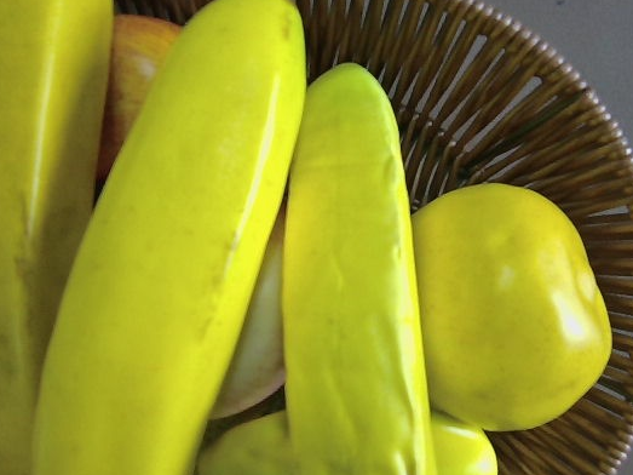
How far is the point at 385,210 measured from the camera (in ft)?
0.441

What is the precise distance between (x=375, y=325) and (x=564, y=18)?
0.157 m

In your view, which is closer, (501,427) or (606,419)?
(501,427)

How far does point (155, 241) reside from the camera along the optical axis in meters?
0.126

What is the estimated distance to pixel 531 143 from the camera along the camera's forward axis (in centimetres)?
19.2

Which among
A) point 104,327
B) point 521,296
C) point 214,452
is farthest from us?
point 214,452

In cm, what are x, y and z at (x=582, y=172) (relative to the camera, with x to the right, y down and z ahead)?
(8.8, -2.2, 18.3)

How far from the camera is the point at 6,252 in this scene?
0.446ft

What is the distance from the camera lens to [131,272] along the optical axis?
12.5cm

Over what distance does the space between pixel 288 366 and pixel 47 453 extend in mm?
58

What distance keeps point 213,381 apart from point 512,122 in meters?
0.131

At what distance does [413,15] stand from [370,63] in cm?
2.6

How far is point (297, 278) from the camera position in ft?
0.454

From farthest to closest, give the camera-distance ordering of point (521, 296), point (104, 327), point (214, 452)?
point (214, 452)
point (521, 296)
point (104, 327)

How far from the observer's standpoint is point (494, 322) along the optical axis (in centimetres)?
15.0

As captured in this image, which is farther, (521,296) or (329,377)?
(521,296)

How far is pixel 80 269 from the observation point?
130 millimetres

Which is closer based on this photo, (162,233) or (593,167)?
(162,233)

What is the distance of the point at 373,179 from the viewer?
0.137 meters

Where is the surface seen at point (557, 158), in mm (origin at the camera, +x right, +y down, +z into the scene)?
(82, -27, 188)

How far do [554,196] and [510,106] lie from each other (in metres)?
0.035

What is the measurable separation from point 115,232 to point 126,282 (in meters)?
0.012

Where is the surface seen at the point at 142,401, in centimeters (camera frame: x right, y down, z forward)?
(-3.9, 3.7, 12.6)
